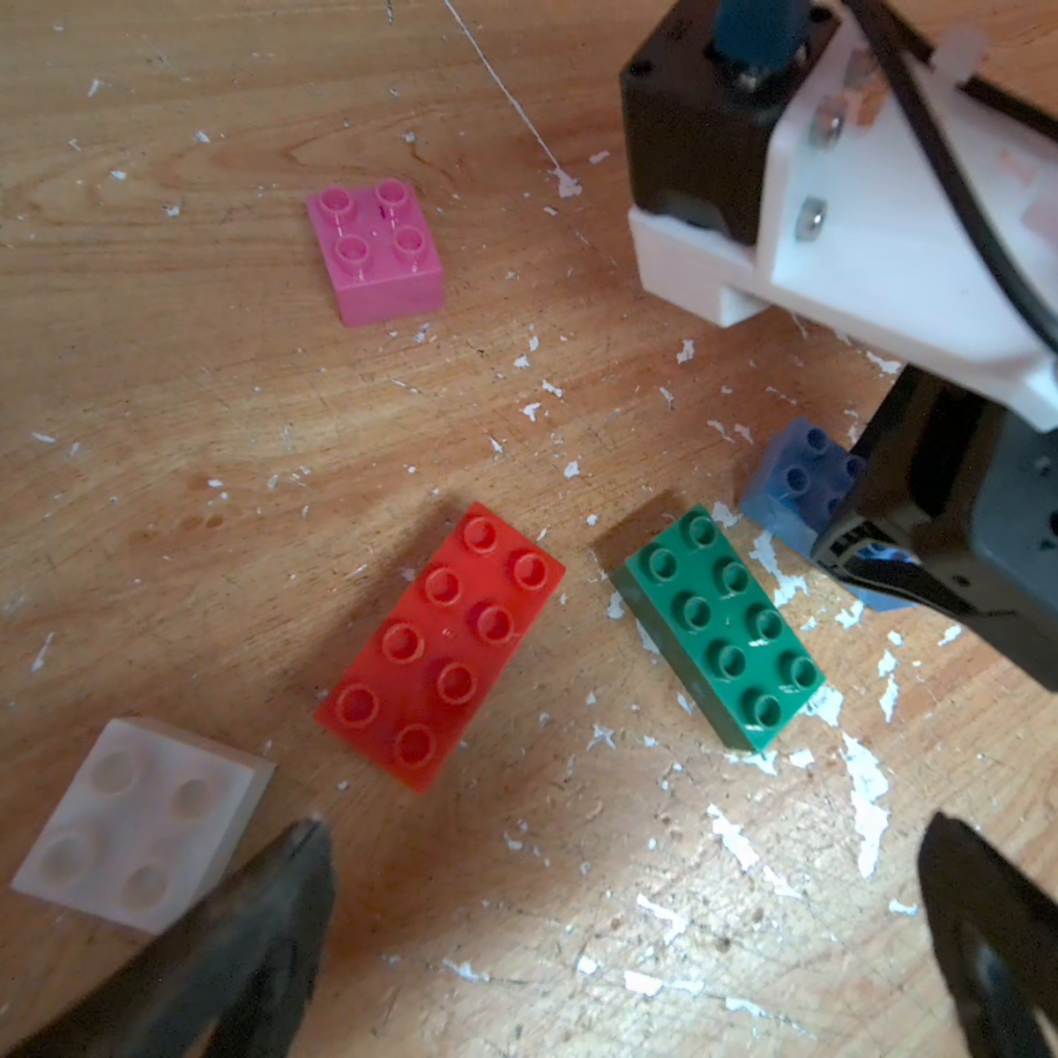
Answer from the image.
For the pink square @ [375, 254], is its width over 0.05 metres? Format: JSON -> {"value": false}
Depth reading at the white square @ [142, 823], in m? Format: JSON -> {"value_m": 0.124}
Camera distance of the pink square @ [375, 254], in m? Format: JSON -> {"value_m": 0.179}
